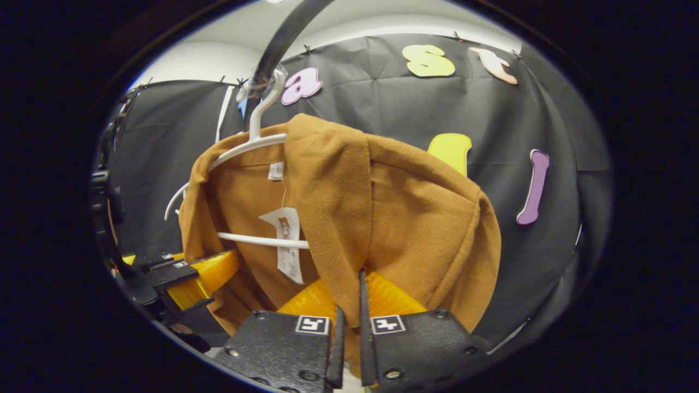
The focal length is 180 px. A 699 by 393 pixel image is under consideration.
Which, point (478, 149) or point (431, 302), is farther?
point (478, 149)

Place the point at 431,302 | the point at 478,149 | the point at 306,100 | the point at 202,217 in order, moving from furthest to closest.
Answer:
the point at 306,100
the point at 478,149
the point at 202,217
the point at 431,302

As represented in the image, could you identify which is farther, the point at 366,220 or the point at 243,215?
the point at 243,215

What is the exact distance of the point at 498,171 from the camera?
0.386 metres

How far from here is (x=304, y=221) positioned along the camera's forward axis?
98mm

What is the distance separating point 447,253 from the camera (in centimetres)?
9.4

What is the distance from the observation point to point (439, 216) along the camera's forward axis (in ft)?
0.325

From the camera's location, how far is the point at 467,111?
40.7 centimetres

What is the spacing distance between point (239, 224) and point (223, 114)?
1.138m

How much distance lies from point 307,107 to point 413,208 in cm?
69.7

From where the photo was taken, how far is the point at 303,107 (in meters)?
0.613

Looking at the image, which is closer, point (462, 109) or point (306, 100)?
point (462, 109)

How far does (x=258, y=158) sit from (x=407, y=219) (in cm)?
15.1

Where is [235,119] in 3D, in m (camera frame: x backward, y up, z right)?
(-0.759, 0.540, -0.675)

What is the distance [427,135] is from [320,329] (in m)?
0.554

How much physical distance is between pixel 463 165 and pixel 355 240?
0.468 meters

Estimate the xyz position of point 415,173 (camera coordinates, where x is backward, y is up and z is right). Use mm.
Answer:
(-106, 20, 41)

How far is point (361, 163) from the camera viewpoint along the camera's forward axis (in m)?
0.108

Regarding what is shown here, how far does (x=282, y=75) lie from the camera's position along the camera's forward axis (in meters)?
0.111

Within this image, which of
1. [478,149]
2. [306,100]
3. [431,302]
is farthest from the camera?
[306,100]

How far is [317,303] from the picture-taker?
86mm

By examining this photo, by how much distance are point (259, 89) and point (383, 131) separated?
449 millimetres

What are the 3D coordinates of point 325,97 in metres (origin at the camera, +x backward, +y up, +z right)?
(-0.579, 0.462, -0.100)
